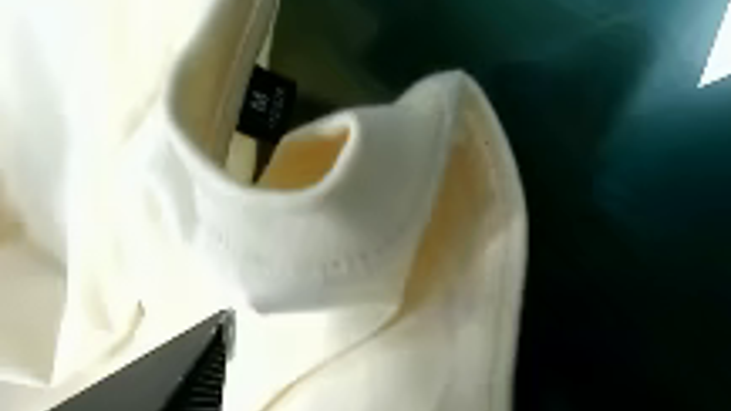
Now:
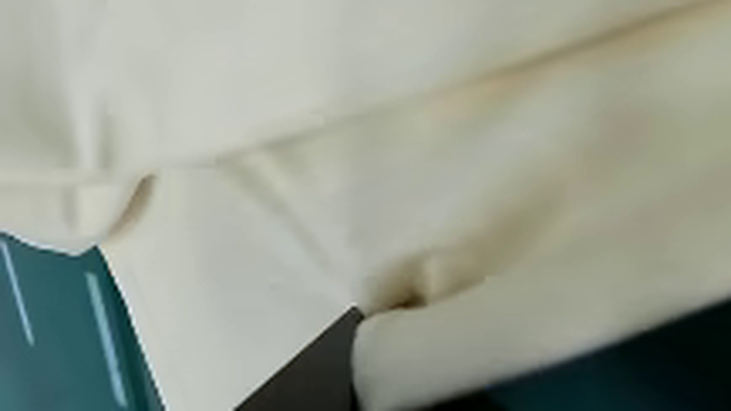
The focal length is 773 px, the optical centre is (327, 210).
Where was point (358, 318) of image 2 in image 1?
on the gripper
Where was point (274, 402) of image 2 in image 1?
on the gripper
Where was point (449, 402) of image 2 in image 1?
on the gripper
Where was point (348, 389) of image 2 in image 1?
on the gripper
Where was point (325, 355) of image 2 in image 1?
on the gripper
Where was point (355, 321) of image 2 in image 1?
on the gripper
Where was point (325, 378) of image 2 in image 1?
on the gripper
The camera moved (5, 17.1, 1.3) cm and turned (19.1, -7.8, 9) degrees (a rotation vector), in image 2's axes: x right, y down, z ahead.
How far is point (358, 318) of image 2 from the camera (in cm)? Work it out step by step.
Same point in image 1: it moves with the camera, so can't triangulate
Estimated depth ≈ 16.0 cm
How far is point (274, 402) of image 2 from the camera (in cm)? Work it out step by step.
Same point in image 1: it moves with the camera, so can't triangulate
Estimated depth ≈ 11.8 cm
